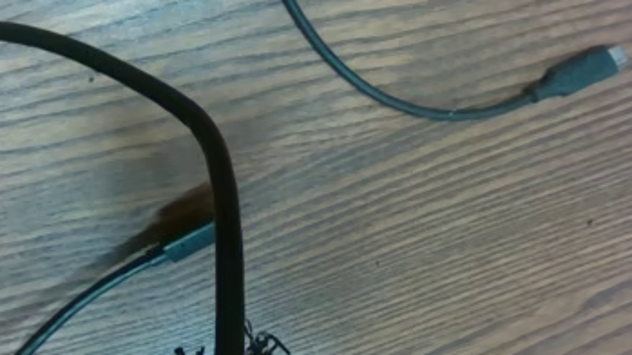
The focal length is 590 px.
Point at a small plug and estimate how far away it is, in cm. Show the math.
Location: (598, 62)
Edge pixels: (529, 94), (625, 52)
Size in pixels = √((625 − 529)² + (94 − 52)²) = 105 px
Physical size ≈ 4.0 cm
Depth = focal length × physical size ÷ size in pixels = 590 × 4.0 ÷ 105 = 22.5 cm
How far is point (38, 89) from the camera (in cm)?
20.4
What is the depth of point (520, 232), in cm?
23.6
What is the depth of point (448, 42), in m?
0.22
